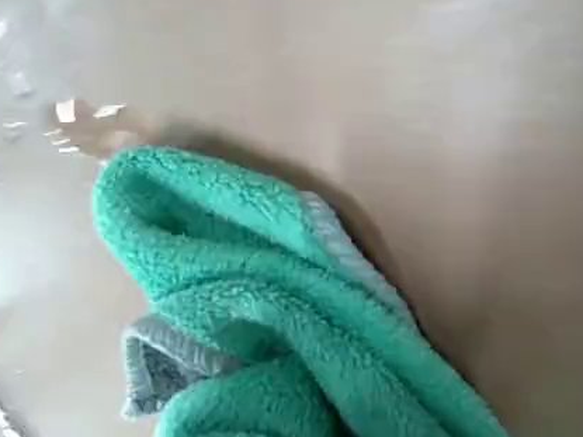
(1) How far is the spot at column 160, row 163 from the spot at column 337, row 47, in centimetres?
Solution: ~5.2 centimetres
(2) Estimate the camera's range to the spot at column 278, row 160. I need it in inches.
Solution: Its depth is about 5.2 inches.
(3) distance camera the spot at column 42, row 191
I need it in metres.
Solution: Close to 0.204 metres.
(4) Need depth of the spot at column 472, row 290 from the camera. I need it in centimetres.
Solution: 11.6 centimetres or so.
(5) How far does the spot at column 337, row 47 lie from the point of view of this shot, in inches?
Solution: Close to 4.3 inches.
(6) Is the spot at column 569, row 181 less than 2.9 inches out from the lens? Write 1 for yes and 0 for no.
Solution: 0
